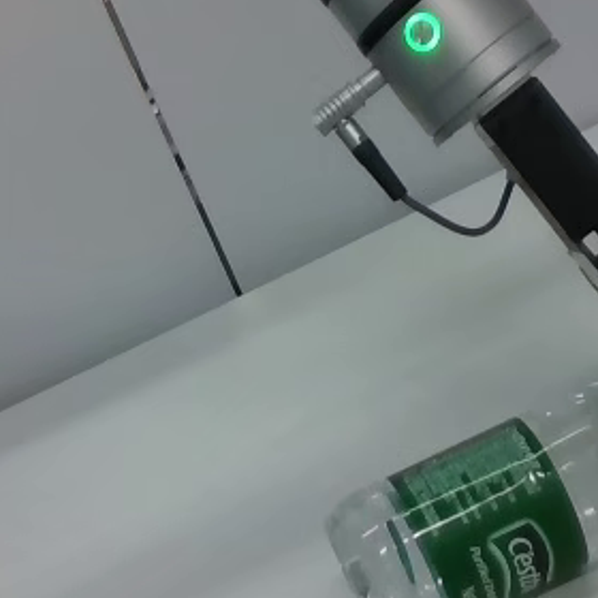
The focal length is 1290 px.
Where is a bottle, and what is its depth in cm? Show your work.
Position in the image: (473, 532)
Opposite edges: (501, 424), (573, 577)
Size in the image = √((573 - 501)² + (577 - 424)²) = 169 px
Physical size ≈ 6.0 cm
Distance from the camera = focal length · physical size / size in the image = 1290 · 6.0 / 169 = 45.8 cm
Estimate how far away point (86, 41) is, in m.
0.837
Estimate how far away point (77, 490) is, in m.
0.709
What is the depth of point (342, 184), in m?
0.914
